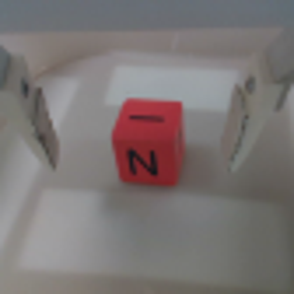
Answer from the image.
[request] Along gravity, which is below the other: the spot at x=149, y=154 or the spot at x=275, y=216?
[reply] It's the spot at x=275, y=216.
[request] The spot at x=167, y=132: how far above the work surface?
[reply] Its height is 1.5 in.
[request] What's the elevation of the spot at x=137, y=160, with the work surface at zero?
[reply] Its height is 0.9 in.
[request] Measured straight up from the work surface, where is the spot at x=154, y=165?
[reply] It's 0.7 in up.
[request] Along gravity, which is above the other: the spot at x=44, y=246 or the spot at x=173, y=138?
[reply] It's the spot at x=173, y=138.
